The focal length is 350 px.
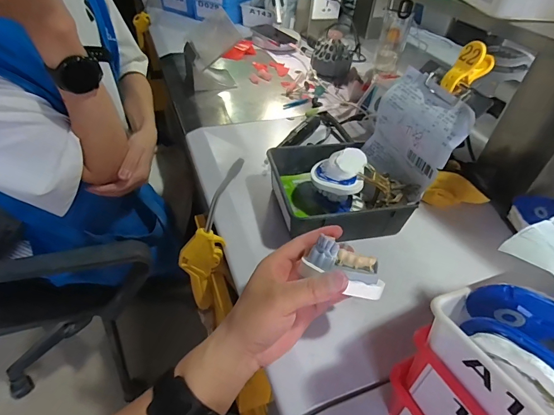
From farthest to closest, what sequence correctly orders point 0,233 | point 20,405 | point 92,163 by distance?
1. point 20,405
2. point 0,233
3. point 92,163

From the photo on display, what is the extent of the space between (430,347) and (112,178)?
0.482m

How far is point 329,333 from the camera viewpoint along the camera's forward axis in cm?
37.1

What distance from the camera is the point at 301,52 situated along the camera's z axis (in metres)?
0.985

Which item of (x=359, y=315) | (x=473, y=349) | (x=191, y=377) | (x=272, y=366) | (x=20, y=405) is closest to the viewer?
(x=473, y=349)

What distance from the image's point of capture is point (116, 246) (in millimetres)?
652

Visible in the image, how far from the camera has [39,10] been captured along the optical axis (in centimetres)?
35.6

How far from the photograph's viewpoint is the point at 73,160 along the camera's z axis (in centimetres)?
48.1

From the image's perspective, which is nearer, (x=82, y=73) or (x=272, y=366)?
(x=272, y=366)

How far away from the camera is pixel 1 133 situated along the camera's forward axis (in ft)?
1.379

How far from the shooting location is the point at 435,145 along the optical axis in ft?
1.357

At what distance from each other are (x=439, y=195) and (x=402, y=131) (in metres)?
0.138

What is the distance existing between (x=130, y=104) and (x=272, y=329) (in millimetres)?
534

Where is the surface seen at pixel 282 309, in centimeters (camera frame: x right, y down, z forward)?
(0.4, 8.6, 29.2)

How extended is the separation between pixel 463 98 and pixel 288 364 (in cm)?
35.1

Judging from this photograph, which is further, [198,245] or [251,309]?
[198,245]

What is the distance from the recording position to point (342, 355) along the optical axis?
14.03 inches

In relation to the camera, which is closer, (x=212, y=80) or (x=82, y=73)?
(x=82, y=73)

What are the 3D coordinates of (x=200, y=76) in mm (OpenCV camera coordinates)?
(-158, -271, 724)

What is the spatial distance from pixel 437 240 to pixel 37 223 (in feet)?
2.123

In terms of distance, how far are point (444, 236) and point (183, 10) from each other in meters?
1.131

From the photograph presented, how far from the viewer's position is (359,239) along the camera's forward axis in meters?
0.477

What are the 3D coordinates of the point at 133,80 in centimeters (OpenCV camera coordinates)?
(-28.6, -25.3, 69.7)
